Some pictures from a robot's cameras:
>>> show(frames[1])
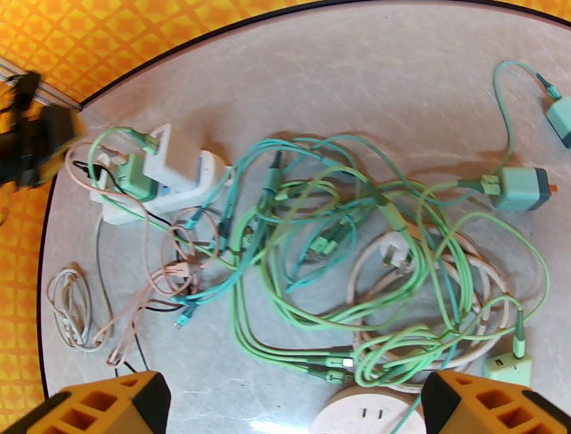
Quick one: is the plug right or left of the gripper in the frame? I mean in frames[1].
right
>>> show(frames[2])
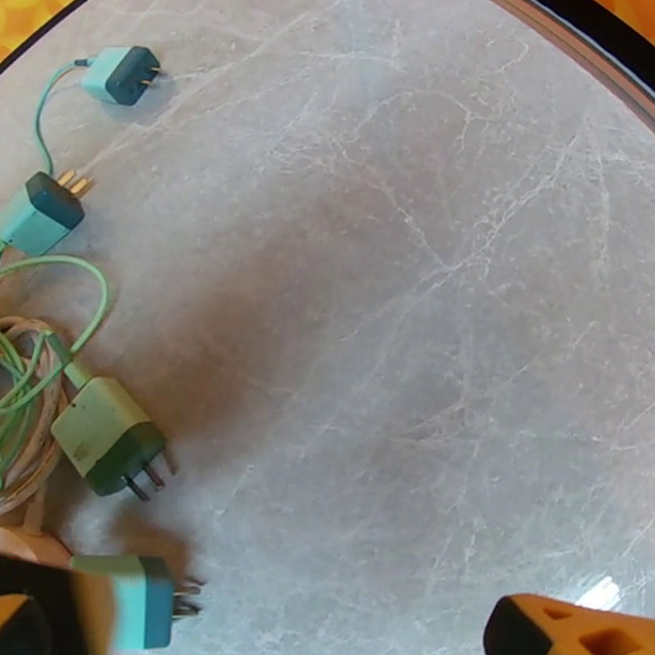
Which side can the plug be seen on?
left
